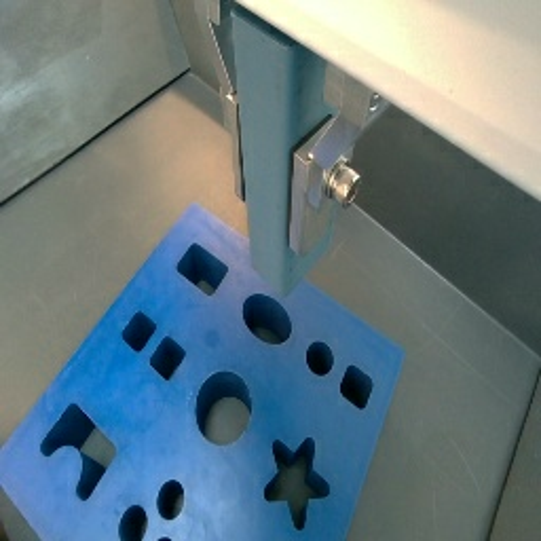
(1) Distance from point (62, 377) to point (476, 470)? Measure in centimeters. A rough figure will do. Answer in JSON.
Solution: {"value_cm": 35}
(2) Which one is closer up, point (62, 377) or point (62, 307)? Answer in JSON.
Solution: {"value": "point (62, 377)"}
(3) Judging by depth only, is point (413, 98) nearer to the viewer than point (476, 470)? Answer in JSON.
Solution: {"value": true}
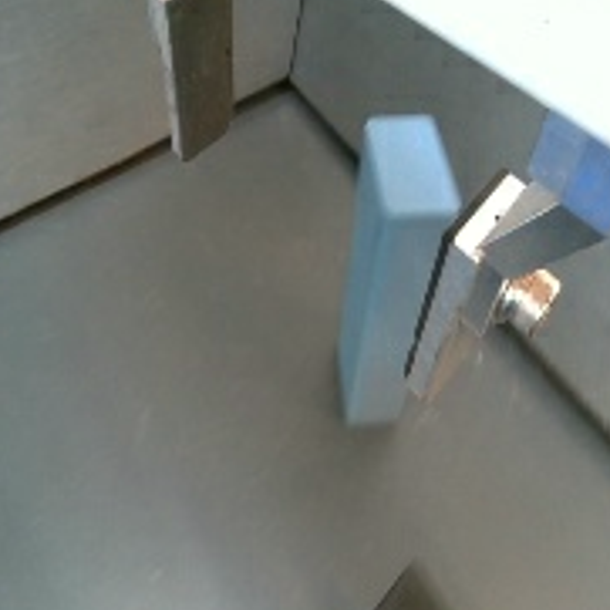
(4) Distance from point (106, 540) to point (291, 203)? Measure in centimeters. A rough figure will do. Answer in JSON.
Solution: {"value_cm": 18}
(5) Which one is closer up, point (69, 126) or point (365, 463)? Answer in JSON.
Solution: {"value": "point (365, 463)"}
(6) Judging by depth only, is point (210, 11) nearer to the viewer than point (106, 540)? Answer in JSON.
Solution: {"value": true}
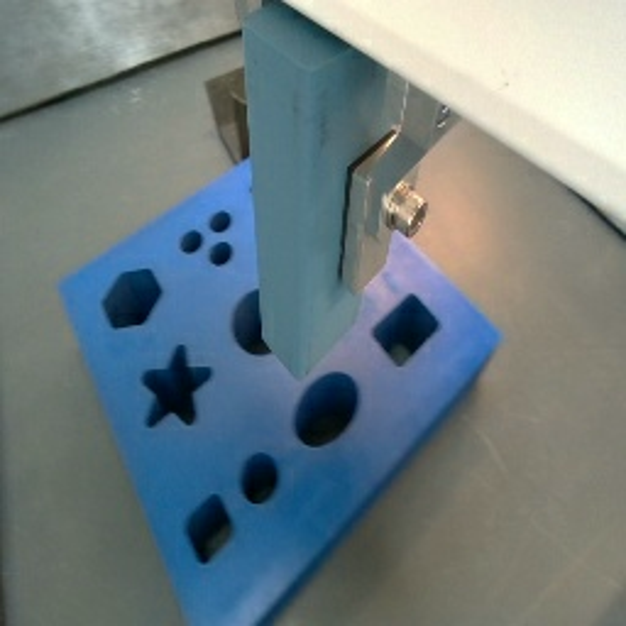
(7) Distance from point (468, 368) to point (338, 69)? Measure in centimeters. A rough figure will do. Answer in JSON.
Solution: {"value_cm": 20}
(8) Which one is closer up, point (218, 309) or point (338, 69)? Answer in JSON.
Solution: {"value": "point (338, 69)"}
(9) Judging by depth only, is point (343, 40) nearer to the viewer than point (463, 346)? Answer in JSON.
Solution: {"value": true}
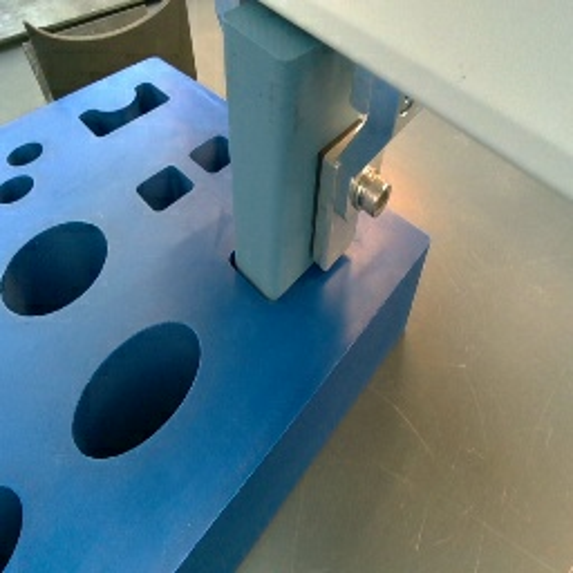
(10) Distance from point (368, 459) to point (50, 182)? Measure in centimeters. A rough figure will do. Answer in JSON.
Solution: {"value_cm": 19}
(11) Which one is closer up, point (397, 97) or point (368, 459)? Answer in JSON.
Solution: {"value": "point (397, 97)"}
(12) Judging by depth only, is point (533, 135) nearer to the viewer than point (130, 155)? Answer in JSON.
Solution: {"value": true}
